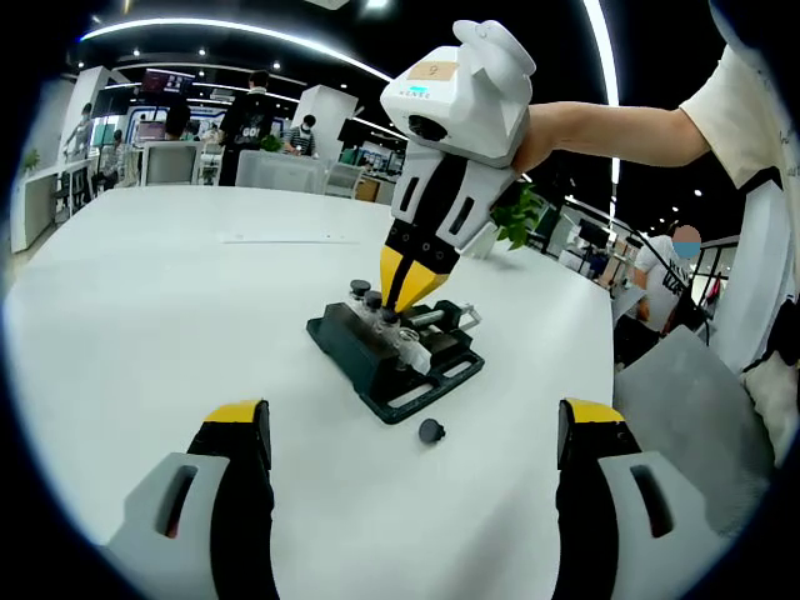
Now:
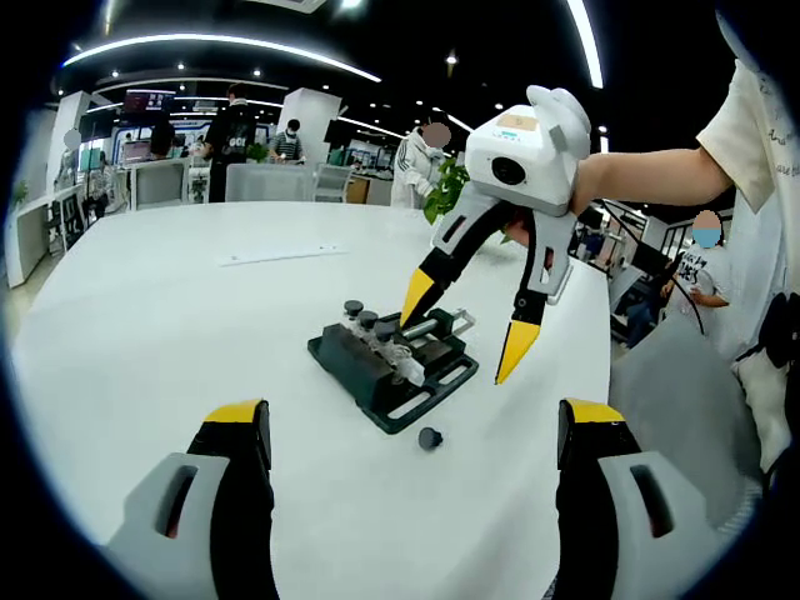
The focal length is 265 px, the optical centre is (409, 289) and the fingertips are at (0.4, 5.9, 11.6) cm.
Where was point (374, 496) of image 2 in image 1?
[368, 490]
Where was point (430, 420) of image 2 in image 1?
[432, 412]
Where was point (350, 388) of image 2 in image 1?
[349, 372]
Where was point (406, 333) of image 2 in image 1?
[411, 320]
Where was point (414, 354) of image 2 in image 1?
[421, 339]
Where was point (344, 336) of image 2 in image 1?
[347, 316]
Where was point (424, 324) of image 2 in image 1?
[429, 314]
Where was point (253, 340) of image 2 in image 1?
[251, 317]
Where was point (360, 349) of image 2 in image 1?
[364, 330]
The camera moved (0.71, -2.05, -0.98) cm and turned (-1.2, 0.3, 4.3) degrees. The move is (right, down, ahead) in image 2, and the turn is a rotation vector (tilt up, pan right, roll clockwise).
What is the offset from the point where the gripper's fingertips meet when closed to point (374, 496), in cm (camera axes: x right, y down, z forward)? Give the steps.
Match in image 1: (368, 490)
Lens distortion: too large to triangulate
Depth by eye ≈ 14.0 cm
Right of the camera ≈ -2.4 cm
Down from the camera ≈ 14.3 cm
Offset = (right, down, depth) - fingertips = (-2.4, 14.3, 14.0) - (0.4, 5.9, 11.6) = (-2.8, 8.4, 2.4) cm
Between the fingers? no
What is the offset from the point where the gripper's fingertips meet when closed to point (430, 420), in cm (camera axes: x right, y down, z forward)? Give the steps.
Match in image 1: (432, 412)
Lens distortion: too large to triangulate
Depth by eye ≈ 21.9 cm
Right of the camera ≈ 2.0 cm
Down from the camera ≈ 11.9 cm
Offset = (right, down, depth) - fingertips = (2.0, 11.9, 21.9) - (0.4, 5.9, 11.6) = (1.6, 6.0, 10.3) cm
Between the fingers? no
